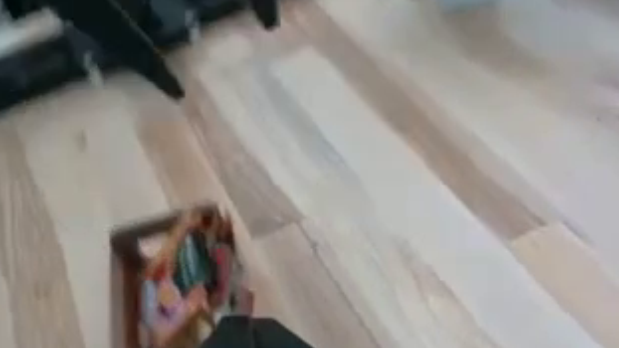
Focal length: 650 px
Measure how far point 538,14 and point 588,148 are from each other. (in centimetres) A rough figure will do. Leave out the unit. 16
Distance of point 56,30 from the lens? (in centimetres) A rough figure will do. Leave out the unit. 68
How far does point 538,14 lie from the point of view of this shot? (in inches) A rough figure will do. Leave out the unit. 23
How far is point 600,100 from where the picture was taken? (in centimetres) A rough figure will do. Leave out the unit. 49
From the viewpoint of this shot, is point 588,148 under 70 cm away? yes
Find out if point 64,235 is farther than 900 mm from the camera no
